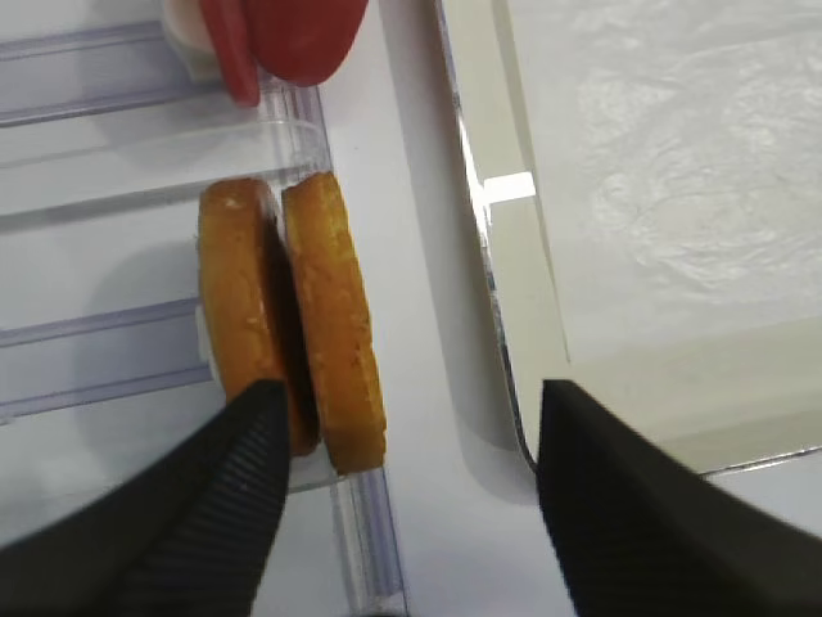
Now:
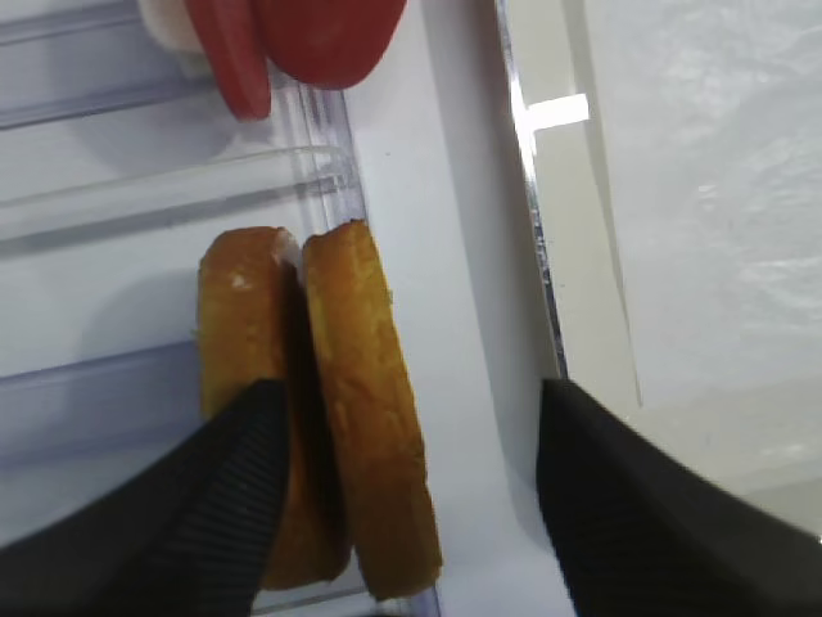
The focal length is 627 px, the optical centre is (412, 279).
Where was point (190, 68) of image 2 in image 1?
[196, 73]
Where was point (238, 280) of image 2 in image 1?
[230, 202]
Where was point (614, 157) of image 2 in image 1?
[541, 153]
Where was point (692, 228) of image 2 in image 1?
[607, 211]
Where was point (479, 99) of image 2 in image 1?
[431, 105]
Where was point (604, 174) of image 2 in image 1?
[533, 166]
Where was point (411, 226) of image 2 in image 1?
[374, 207]
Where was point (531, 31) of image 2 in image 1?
[471, 52]
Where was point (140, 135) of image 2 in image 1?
[150, 129]
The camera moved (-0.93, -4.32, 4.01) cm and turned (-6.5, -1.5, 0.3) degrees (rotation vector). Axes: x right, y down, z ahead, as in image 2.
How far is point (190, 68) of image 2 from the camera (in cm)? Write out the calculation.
Match in image 1: (196, 73)
Lens distortion: small
With the camera's turn undone = (196, 73) rotated by (6.5, 1.5, -0.3) degrees = (204, -6)
Disparity in y = -6 - 68 = -74 px
Pixels from centre = -6 - 279 = -285 px
Depth = (focal length * move down - pixels from centre * move ahead) / disparity = (627 * (-4.32) - (-285) * 4.01) / (-74) = (-2708.64 - (-1142.85)) / (-74) = -1565.79 / (-74) = 21.2 cm
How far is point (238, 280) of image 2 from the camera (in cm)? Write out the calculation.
Match in image 1: (230, 202)
Lens distortion: small
With the camera's turn undone = (230, 202) rotated by (6.5, 1.5, -0.3) degrees = (244, 130)
Disparity in y = 130 - 280 = -150 px
Pixels from centre = 130 - 279 = -149 px
Depth = (focal length * move down - pixels from centre * move ahead) / disparity = (627 * (-4.32) - (-149) * 4.01) / (-150) = (-2708.64 - (-597.49)) / (-150) = -2111.15 / (-150) = 14.1 cm
